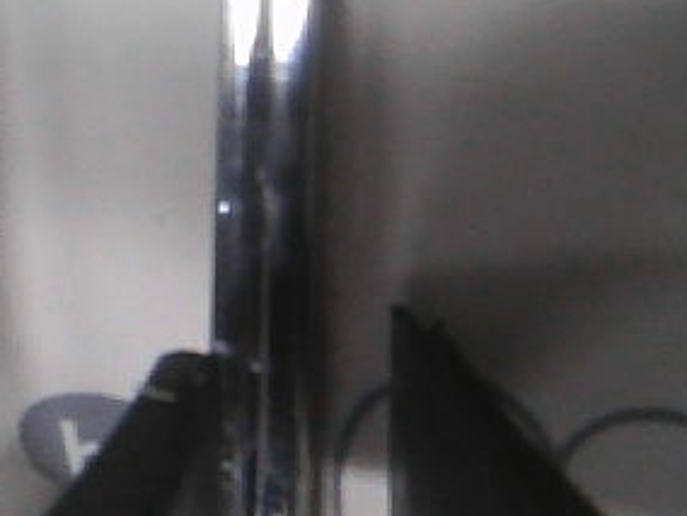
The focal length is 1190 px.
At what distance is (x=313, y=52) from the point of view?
0.389 feet

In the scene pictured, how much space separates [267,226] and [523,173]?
0.089ft

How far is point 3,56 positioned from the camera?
13.2cm

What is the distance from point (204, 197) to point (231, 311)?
1.3 cm

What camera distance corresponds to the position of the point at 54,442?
6.03 inches

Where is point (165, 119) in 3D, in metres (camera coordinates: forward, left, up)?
(0.129, 0.019, 0.015)

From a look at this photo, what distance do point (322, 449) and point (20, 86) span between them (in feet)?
0.177

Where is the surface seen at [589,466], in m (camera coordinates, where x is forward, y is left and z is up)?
(0.131, -0.026, -0.022)

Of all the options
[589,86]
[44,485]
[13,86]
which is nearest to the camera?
[589,86]

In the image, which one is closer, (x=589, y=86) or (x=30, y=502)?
(x=589, y=86)

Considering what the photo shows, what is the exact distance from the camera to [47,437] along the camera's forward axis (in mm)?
153

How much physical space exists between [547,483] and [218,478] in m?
0.035

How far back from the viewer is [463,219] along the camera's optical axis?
123 mm

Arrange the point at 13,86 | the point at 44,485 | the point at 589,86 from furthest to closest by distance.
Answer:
the point at 44,485
the point at 13,86
the point at 589,86

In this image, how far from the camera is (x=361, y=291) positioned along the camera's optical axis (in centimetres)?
13.0

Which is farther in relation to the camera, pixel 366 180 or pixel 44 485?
pixel 44 485

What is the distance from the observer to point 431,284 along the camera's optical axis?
12.7 centimetres

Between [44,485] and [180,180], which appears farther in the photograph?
[44,485]

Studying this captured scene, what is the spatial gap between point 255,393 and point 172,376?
0.090ft

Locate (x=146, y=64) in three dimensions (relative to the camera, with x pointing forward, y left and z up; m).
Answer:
(0.127, 0.021, 0.021)

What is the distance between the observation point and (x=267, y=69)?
0.392 feet

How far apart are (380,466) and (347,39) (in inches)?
1.97

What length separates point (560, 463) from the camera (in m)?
0.132
